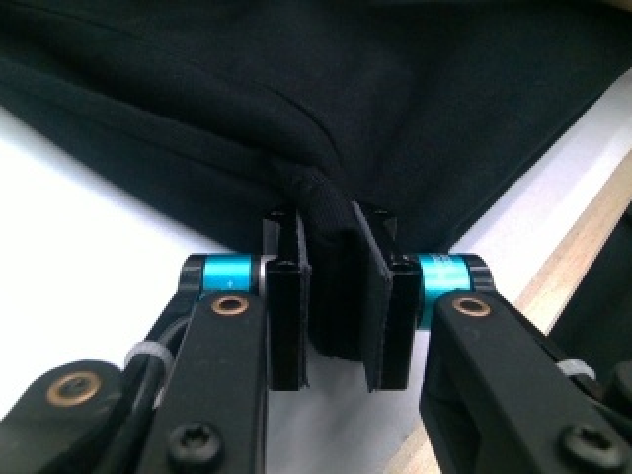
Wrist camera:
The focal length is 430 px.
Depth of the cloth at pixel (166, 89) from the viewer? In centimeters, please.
about 13.4 centimeters
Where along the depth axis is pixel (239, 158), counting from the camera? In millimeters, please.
about 127 millimeters
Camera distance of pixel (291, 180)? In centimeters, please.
about 11.9 centimeters
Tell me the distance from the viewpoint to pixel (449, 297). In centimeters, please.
about 7.6 centimeters
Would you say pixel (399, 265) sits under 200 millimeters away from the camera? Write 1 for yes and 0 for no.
1
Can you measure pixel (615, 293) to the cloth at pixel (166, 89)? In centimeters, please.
about 27.8 centimeters
